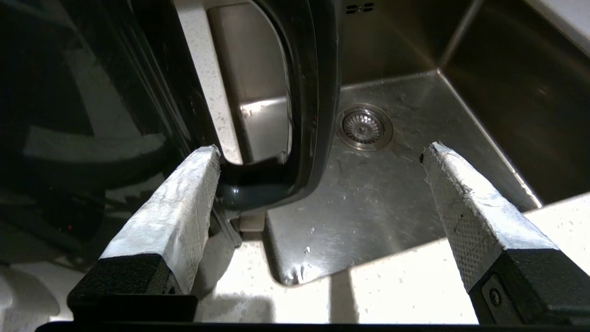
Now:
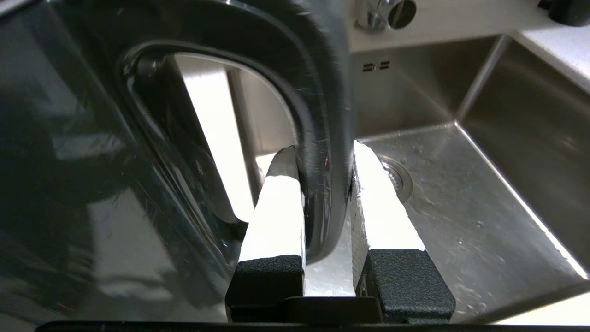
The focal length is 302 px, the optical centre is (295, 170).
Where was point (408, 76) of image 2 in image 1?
[392, 20]
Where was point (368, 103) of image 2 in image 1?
[352, 50]
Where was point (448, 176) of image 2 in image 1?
[428, 123]
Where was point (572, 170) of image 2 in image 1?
[541, 113]
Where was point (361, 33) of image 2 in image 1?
out of view
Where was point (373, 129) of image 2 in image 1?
[356, 77]
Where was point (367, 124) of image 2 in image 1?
[350, 71]
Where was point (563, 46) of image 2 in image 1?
out of view
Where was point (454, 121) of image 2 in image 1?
[437, 70]
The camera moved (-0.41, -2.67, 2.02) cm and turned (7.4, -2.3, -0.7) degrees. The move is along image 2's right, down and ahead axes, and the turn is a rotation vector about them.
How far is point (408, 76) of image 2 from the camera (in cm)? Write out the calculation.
Match in image 1: (392, 20)
Lens distortion: small
Corrected for the turn = (392, 20) rotated by (-7.4, 2.3, 0.7) degrees = (402, 65)
Shift in y = 65 - 76 = -11 px
Pixels from centre = 65 - 170 = -105 px
Depth = (focal length * move down - pixels from centre * move ahead) / shift = (302 * (-2.67) - (-105) * 2.02) / (-11) = (-806.34 - (-212.1)) / (-11) = -594.24 / (-11) = 54.0 cm
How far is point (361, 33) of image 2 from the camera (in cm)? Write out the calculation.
Match in image 1: out of view, so can't triangulate
Estimated depth ≈ 49.5 cm
